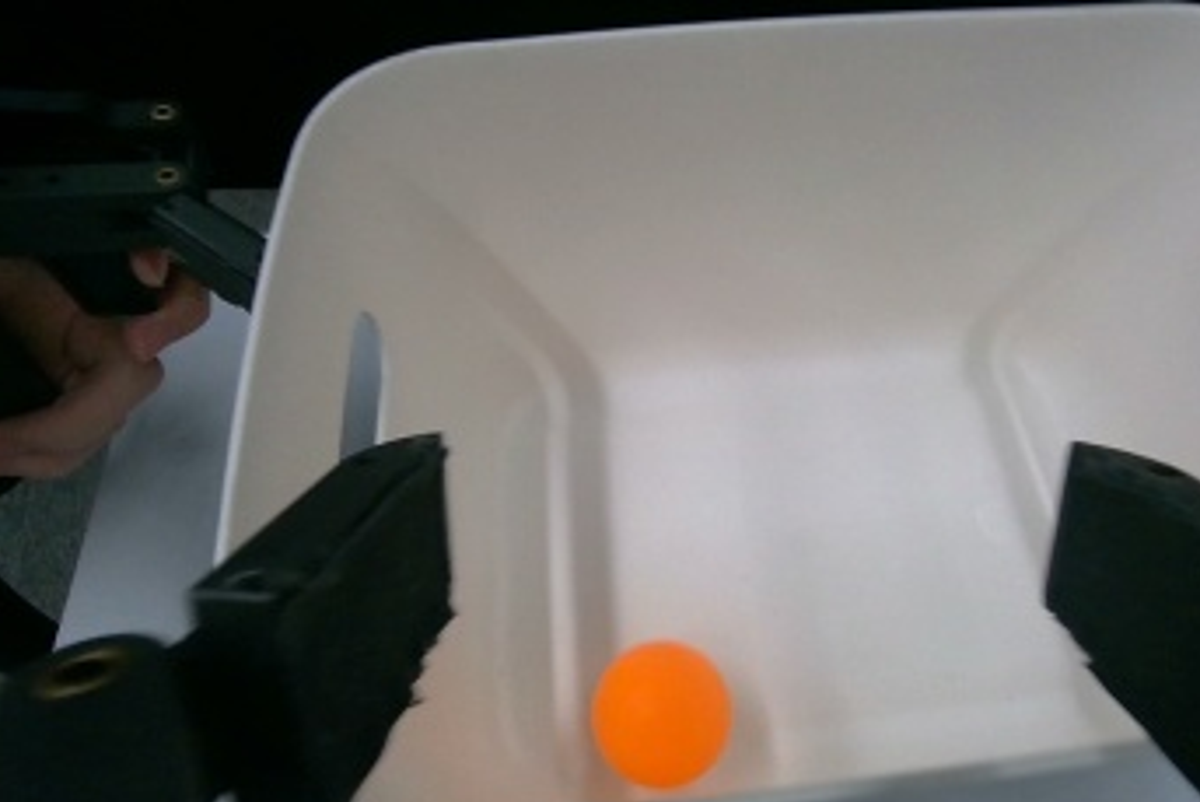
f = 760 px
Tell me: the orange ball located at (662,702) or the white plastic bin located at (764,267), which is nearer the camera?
Going with the orange ball.
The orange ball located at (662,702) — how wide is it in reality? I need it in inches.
Around 1.7 inches across.
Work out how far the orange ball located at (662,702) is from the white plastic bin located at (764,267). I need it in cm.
Close to 15.6 centimeters.
